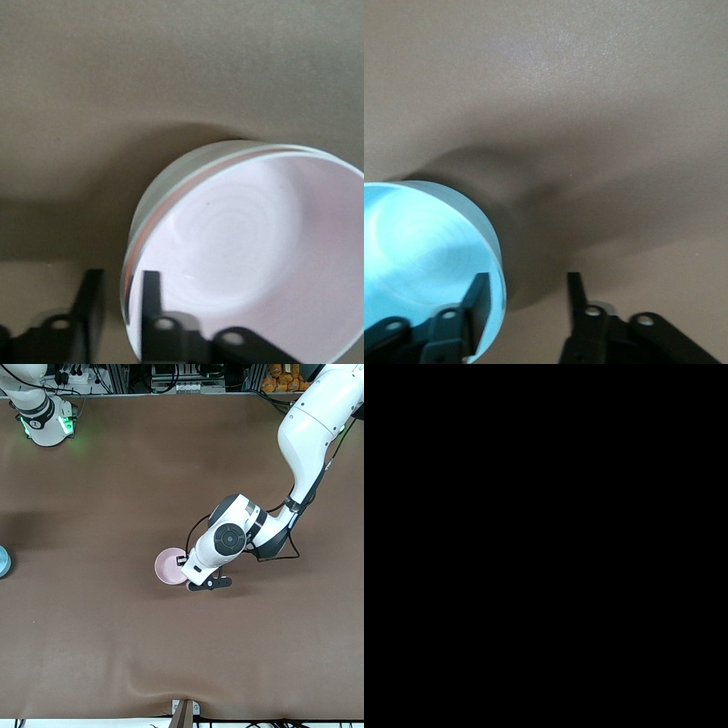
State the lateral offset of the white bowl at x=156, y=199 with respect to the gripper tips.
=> 0.5 in to the right.
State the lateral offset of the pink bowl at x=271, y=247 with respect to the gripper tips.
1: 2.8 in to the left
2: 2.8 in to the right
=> 2
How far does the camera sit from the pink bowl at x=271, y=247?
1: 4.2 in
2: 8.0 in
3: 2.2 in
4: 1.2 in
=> 2
